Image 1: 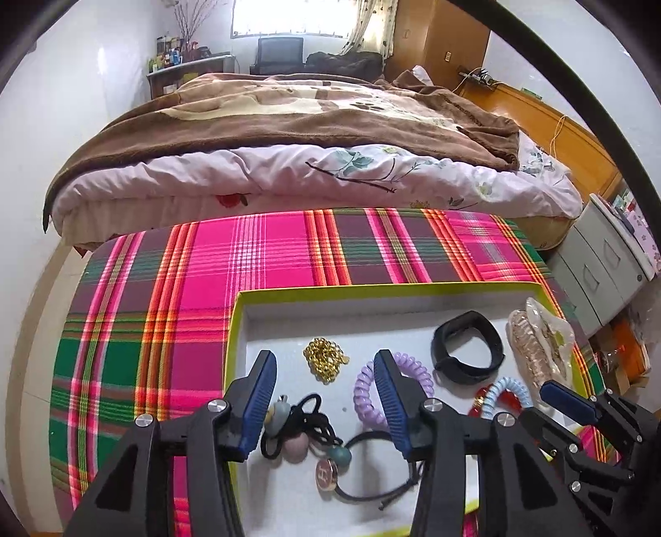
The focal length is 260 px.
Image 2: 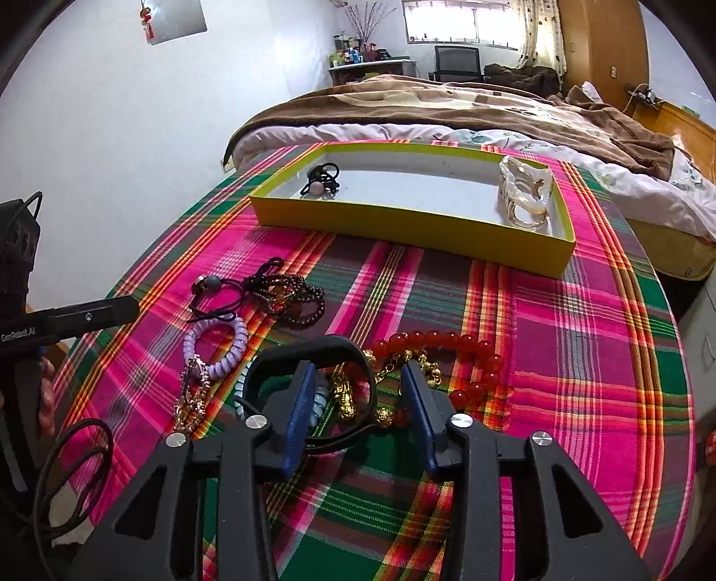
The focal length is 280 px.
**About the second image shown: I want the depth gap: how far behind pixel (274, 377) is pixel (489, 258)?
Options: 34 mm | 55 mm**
34 mm

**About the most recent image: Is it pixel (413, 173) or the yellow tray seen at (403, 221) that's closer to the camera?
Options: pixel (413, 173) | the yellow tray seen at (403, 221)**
the yellow tray seen at (403, 221)

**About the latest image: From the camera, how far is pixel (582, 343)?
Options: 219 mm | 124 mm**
124 mm

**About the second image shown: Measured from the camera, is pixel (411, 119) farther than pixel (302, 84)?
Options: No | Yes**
No

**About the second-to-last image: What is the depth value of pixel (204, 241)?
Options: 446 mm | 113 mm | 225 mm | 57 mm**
225 mm

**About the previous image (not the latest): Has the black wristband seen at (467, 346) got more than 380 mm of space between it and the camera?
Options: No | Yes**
No

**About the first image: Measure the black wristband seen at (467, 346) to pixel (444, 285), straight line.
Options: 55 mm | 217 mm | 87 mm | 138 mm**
55 mm

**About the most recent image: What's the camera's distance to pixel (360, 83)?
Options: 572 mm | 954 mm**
954 mm

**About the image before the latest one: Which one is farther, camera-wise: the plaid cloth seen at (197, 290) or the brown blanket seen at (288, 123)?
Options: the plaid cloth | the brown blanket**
the brown blanket

